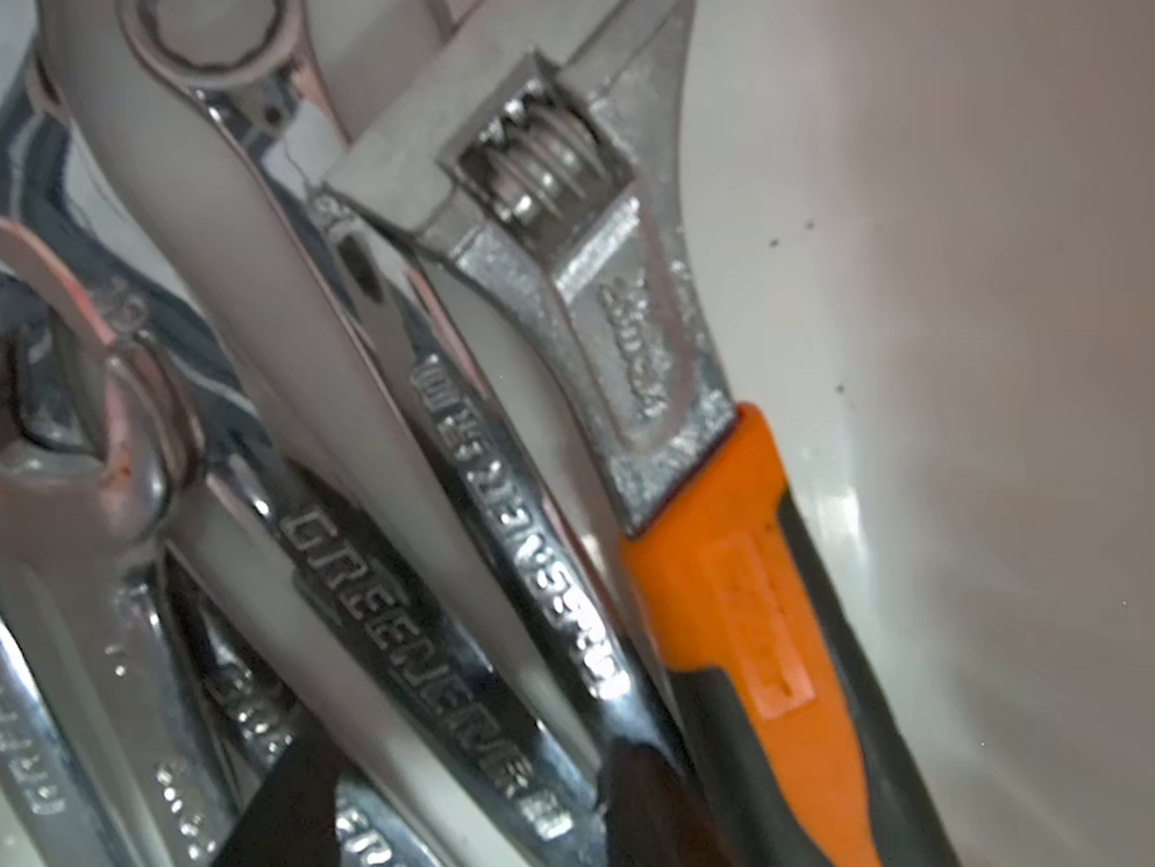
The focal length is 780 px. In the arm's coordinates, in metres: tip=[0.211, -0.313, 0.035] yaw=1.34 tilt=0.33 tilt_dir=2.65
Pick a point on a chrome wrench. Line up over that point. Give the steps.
Chrome wrench: at (411, 627)
Going straight down, the gripper lands at: (457, 709)
Error right in the picture: about -0.006 m
Error up in the picture: about 0.012 m
Picture right, in the arm's axes = (cos(yaw), sin(yaw)) = (cos(1.34), sin(1.34)) = (0.229, 0.973)
Picture up, in the arm's axes = (-sin(yaw), cos(yaw)) = (-0.973, 0.229)
Move = error right * picture right + error up * picture up = -0.006 * (0.229, 0.973) + 0.012 * (-0.973, 0.229) = (-0.013, -0.003) m
Goal = tip + move = (0.211, -0.313) + (-0.013, -0.003) = (0.198, -0.316) m
Distance to move = sqrt((-0.013)^2 + (-0.003)^2) = 0.013 m
Lined up before moving (within 0.02 m)? 0.013 < 0.02, so yes
